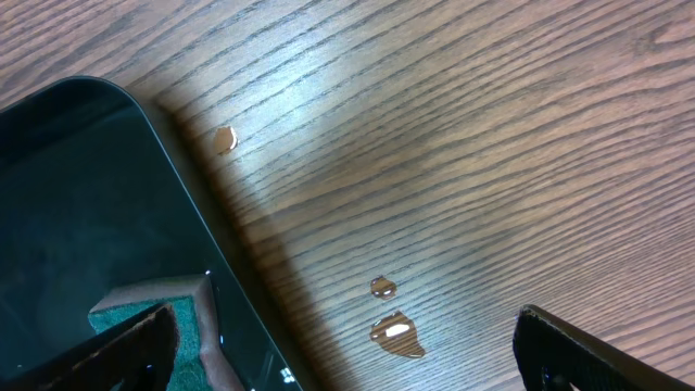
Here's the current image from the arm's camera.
Check the wrist cam and decide if the hand goes up or down to aim at the sponge.
1. up 2. down
Answer: 2.
Would a move to the left bring the gripper in line with the sponge?
1. No 2. Yes
Answer: 2.
Tool tip moves 120 millimetres along its heading. Still short of the sponge afterwards?
1. Yes 2. No
Answer: 2.
